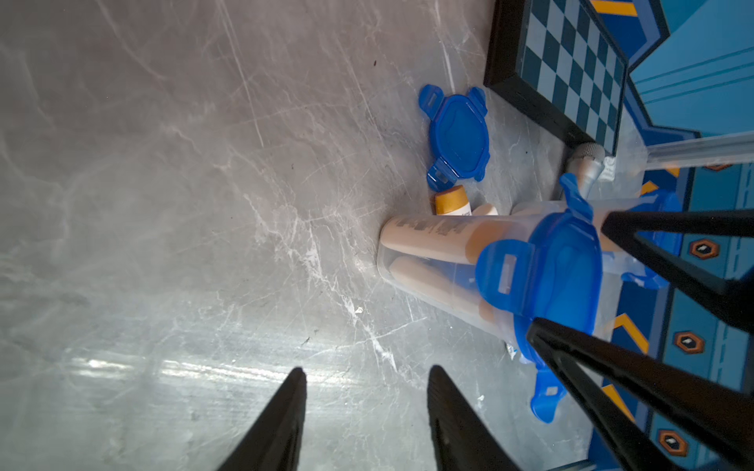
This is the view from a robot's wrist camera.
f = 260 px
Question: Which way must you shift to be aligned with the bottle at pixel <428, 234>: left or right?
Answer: right

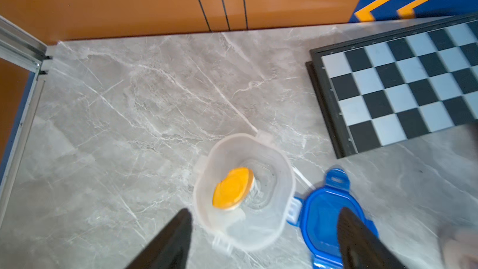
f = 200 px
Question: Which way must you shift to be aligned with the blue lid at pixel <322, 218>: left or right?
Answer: right

